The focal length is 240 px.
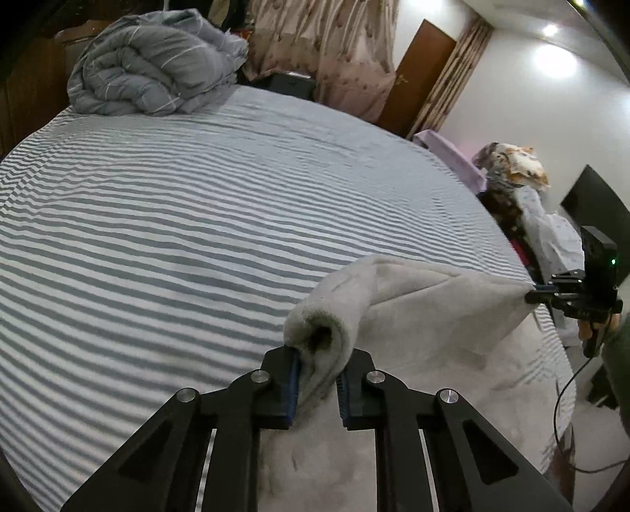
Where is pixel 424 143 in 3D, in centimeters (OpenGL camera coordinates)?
(134.3, 152.6, -250.9)

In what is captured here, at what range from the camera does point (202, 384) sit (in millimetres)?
173

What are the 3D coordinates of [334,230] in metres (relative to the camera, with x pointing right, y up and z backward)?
(0.028, 0.054, -0.367)

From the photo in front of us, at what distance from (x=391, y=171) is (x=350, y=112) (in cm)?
290.1

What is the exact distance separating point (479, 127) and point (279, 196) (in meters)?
3.457

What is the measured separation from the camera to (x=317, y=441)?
6.29 inches

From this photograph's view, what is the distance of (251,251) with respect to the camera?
28.5 centimetres

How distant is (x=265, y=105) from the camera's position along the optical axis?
2.391ft

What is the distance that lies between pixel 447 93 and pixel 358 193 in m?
3.628

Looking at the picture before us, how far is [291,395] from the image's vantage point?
6.8 cm

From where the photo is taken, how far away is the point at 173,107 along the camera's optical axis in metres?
0.464

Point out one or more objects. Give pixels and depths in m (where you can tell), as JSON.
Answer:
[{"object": "grey-and-white striped sheet", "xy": [177, 221], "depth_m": 0.269}, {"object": "brown door", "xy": [421, 75], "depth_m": 2.444}, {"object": "rolled grey duvet", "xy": [154, 67]}]

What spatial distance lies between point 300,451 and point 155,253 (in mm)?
245

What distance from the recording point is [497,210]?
166.9 cm

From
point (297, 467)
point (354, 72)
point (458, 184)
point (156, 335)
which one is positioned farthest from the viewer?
point (354, 72)

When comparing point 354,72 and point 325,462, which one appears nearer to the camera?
point 325,462

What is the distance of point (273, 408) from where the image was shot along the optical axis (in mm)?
63

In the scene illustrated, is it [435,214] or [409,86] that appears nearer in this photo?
[435,214]
